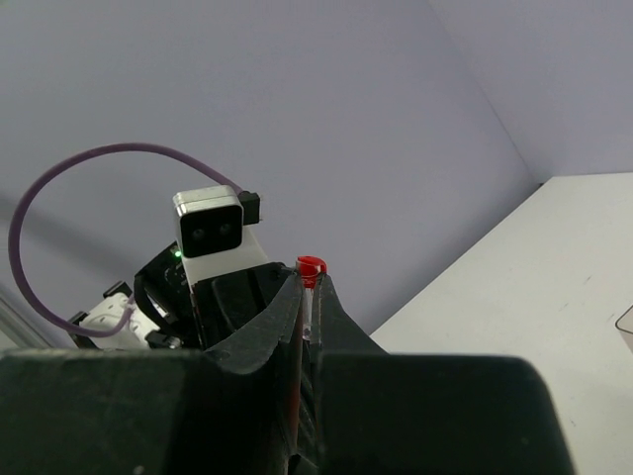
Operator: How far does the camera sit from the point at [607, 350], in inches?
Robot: 17.3 inches
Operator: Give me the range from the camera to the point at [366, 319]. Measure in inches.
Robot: 33.4 inches
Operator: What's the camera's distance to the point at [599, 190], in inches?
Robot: 28.0 inches
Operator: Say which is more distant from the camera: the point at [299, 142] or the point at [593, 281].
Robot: the point at [299, 142]
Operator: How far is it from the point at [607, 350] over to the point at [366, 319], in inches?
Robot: 18.7 inches
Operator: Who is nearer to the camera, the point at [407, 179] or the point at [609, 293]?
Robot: the point at [609, 293]
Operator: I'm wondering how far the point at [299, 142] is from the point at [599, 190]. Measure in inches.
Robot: 22.6 inches
